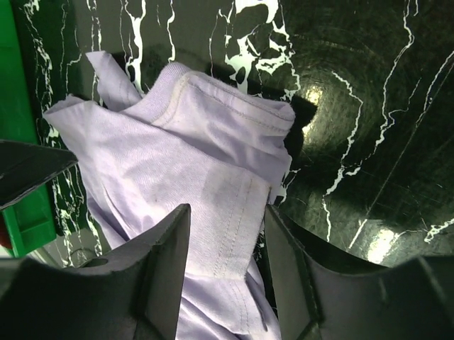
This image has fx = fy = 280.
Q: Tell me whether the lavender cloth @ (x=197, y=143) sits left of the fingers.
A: Yes.
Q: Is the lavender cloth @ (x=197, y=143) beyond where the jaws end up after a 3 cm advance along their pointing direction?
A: Yes.
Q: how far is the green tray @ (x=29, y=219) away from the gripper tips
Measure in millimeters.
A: 387 mm.
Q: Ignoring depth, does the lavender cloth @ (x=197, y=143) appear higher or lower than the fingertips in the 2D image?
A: Higher.
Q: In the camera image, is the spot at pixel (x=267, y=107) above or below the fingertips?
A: Above.
